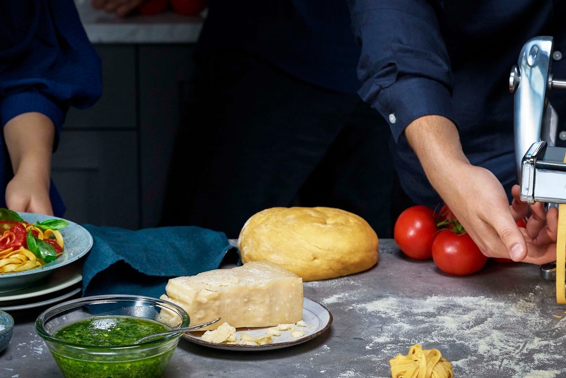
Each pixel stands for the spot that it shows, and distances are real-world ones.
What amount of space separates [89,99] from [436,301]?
108cm

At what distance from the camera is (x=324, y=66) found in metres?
2.71

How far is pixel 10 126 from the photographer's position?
2086mm

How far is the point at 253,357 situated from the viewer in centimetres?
131

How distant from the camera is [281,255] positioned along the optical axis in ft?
5.24

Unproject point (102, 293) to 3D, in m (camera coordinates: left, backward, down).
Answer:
(0.30, -1.53, 0.18)

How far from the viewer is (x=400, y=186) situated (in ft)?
7.60

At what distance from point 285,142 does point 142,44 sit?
798 mm

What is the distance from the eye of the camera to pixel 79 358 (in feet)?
3.81

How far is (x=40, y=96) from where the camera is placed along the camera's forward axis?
6.93ft

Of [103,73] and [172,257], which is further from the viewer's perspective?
[103,73]

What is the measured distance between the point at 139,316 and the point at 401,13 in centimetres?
81

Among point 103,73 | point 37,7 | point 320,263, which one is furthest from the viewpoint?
point 103,73

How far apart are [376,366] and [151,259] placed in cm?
50

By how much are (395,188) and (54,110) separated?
88cm

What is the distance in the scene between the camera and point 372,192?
290 centimetres

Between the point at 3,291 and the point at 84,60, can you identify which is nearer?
the point at 3,291

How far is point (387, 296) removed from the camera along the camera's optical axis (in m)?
1.55

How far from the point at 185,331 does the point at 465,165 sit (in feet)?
2.00

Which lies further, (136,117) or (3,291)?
(136,117)

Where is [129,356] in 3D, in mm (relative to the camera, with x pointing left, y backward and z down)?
(195, -1157, 213)

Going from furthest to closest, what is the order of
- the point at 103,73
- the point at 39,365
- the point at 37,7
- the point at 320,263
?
1. the point at 103,73
2. the point at 37,7
3. the point at 320,263
4. the point at 39,365

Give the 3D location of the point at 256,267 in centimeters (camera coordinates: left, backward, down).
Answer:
(4, -141, 12)
